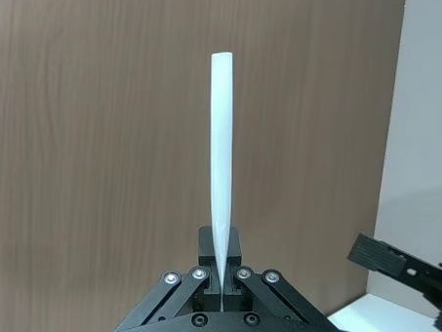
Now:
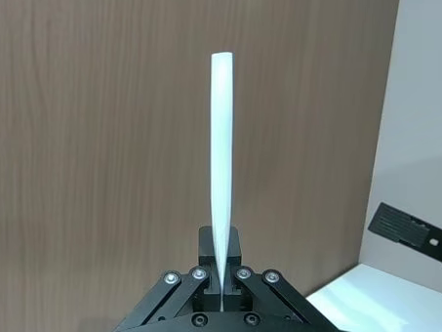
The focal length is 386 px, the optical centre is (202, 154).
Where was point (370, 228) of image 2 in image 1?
[349, 258]
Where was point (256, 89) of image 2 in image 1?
[256, 121]
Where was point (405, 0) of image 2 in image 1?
[406, 34]
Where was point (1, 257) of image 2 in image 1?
[10, 278]
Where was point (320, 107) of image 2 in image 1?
[322, 138]
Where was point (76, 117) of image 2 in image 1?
[83, 149]
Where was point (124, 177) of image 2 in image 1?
[127, 204]
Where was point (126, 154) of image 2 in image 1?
[129, 183]
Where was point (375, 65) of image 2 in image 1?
[377, 97]
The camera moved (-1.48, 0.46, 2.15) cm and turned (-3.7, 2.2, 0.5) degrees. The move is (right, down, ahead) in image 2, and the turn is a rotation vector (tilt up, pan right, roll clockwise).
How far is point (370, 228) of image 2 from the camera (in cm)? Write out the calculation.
Same point in image 1: (349, 258)
Lens distortion: small
With the camera's turn undone = (349, 258) rotated by (3.7, -2.2, -0.5) degrees = (331, 229)
Shift in x = 331 − 370 = -39 px
Pixels from centre = 331 − 202 = 129 px
Depth = (focal length × move right − pixels from centre × move ahead) / shift = (386 × (-1.48) − 129 × 2.15) / (-39) = (-571.28 − 277.35) / (-39) = -848.63 / (-39) = 21.8 cm
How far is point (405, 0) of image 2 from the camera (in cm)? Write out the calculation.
Same point in image 1: (406, 34)
Lens distortion: small
With the camera's turn undone = (406, 34) rotated by (3.7, -2.2, -0.5) degrees = (391, 7)
Shift in x = 391 − 405 = -14 px
Pixels from centre = 391 − 202 = 189 px
Depth = (focal length × move right − pixels from centre × move ahead) / shift = (386 × (-1.48) − 189 × 2.15) / (-14) = (-571.28 − 406.35) / (-14) = -977.63 / (-14) = 69.8 cm
